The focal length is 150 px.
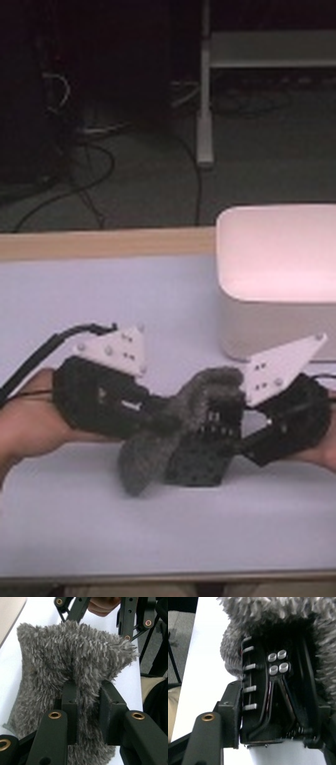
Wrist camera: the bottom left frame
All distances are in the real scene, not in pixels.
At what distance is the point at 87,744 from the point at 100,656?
5.5 centimetres

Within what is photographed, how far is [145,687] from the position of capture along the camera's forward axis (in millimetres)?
418

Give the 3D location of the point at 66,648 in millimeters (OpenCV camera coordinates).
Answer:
(-11, -20, 91)

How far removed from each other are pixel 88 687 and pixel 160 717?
1.012ft

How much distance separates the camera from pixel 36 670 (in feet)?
0.323

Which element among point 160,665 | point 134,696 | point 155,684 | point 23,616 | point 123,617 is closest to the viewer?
point 123,617

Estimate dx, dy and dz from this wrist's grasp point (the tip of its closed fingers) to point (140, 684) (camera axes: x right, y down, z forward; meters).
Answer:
(0.103, 0.000, 0.176)

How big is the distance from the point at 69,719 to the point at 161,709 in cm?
32.7

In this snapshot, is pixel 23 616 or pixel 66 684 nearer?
pixel 66 684

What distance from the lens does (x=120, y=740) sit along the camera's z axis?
78 mm

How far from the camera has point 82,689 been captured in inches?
3.61

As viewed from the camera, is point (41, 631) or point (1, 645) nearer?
point (41, 631)

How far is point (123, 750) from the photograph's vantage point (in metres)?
0.072

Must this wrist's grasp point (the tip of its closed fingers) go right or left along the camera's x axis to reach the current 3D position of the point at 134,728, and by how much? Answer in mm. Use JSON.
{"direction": "right", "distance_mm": 19}

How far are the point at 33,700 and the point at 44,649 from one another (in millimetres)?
36

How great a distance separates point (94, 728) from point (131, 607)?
114 millimetres

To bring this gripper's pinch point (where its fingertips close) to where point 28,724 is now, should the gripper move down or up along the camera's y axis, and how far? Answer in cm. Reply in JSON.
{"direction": "down", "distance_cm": 2.3}

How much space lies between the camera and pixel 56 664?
0.313 ft

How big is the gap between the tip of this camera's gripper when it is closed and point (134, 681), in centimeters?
20.1

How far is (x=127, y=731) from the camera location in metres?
0.067

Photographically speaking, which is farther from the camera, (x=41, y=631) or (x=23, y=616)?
(x=23, y=616)

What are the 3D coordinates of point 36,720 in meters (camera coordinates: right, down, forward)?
(-0.032, 0.027, 0.102)

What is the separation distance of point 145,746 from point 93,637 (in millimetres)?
65

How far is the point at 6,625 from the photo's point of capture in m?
0.296

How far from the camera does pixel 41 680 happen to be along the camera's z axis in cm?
9.9

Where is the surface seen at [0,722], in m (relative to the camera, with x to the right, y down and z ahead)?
(-0.128, 0.064, 0.223)

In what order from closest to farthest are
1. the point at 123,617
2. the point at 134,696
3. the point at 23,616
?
the point at 123,617
the point at 134,696
the point at 23,616
